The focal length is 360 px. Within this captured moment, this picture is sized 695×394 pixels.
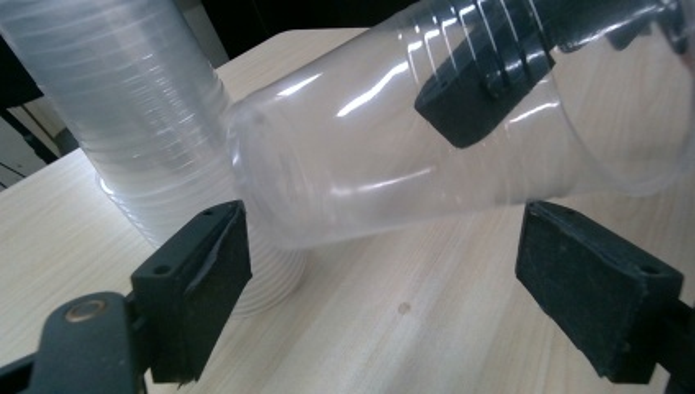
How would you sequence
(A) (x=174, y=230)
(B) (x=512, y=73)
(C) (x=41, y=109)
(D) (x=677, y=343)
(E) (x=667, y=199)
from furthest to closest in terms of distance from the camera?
(C) (x=41, y=109) → (E) (x=667, y=199) → (A) (x=174, y=230) → (B) (x=512, y=73) → (D) (x=677, y=343)

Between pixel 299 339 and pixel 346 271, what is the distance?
45 millimetres

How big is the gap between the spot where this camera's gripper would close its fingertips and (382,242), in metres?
0.107

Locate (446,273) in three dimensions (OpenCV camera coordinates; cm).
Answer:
(5.3, 4.1, 19.2)

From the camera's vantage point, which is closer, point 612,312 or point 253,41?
point 612,312

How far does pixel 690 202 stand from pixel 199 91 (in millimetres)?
254

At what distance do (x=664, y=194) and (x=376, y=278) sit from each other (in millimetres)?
169

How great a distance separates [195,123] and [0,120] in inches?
55.58

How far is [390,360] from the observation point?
16.4cm

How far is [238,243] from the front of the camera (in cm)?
9.1

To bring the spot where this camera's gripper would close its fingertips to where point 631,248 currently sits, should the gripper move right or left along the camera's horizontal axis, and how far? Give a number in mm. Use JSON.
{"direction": "right", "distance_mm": 49}

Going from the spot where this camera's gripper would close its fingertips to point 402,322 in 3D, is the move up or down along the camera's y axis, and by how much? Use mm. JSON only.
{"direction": "down", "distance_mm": 54}

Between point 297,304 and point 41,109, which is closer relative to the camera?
point 297,304

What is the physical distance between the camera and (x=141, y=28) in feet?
0.396

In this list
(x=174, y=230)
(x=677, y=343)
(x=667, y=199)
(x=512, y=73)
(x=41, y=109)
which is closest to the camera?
(x=677, y=343)

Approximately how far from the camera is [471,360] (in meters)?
0.156

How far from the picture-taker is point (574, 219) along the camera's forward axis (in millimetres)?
85

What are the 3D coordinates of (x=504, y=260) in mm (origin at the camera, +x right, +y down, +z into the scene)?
(84, 34, 190)

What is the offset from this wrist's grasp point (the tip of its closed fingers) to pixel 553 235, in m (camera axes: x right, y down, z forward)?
(0.039, 0.002, -0.030)

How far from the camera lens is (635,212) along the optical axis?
0.194 meters

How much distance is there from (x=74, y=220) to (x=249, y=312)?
221 millimetres

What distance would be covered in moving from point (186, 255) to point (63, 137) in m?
1.363

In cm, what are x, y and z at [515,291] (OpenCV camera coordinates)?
(8.3, 4.6, 17.5)

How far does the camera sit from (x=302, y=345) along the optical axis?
0.178 m

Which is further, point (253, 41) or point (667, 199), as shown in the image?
point (253, 41)

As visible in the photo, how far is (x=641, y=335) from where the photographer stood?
6.5 centimetres

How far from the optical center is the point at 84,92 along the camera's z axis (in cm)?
12.0
